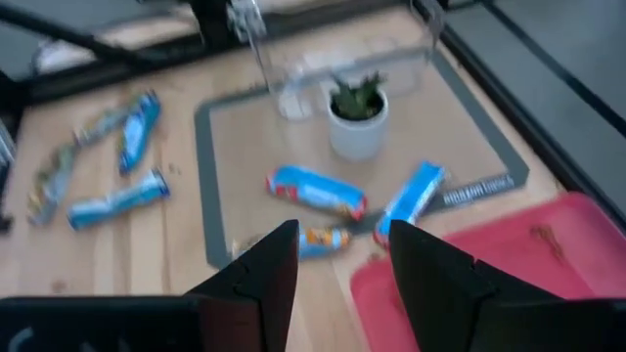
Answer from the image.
How far are the spot at pixel (304, 315) and the spot at pixel (58, 50) from each other, in millimetres? Roughly is fine.
approximately 687 mm

Please tell me the depth of the spot at pixel (446, 185) as seen from the camera. Use millimetres. Roughly is fine.
approximately 402 mm

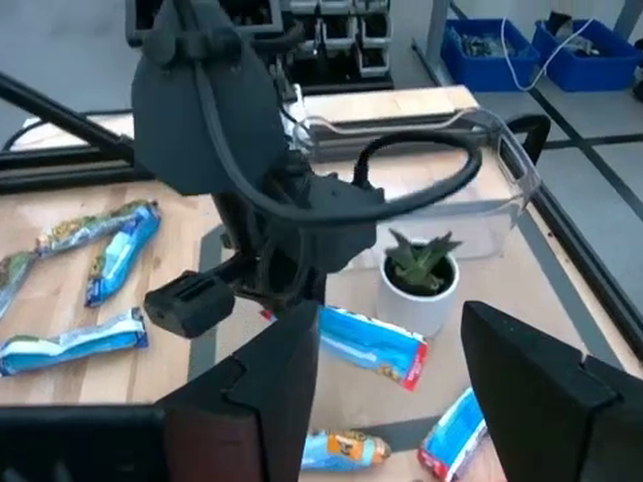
How far are the spot at pixel (574, 48) and the spot at pixel (188, 371) from each other, in millimetres? Roughly is fine.
approximately 2842 mm

Please tell me the depth of the spot at pixel (223, 374) as seen from the camera. Use millimetres. Roughly is fine.
approximately 68 mm

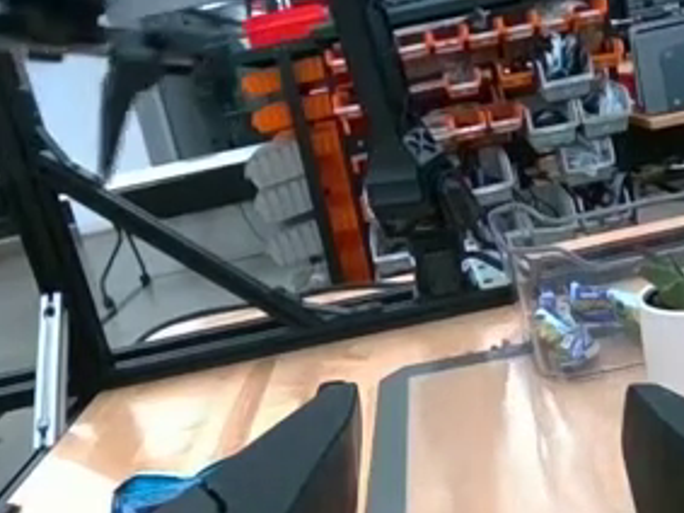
How far are the spot at pixel (646, 136) and the spot at pixel (78, 441) from each other, in millimetres? Roughly is fine.
approximately 2141 mm

Please tell me the depth of the spot at pixel (646, 136) as seen from the camera. Use millimetres. Roughly is fine.
approximately 2389 mm

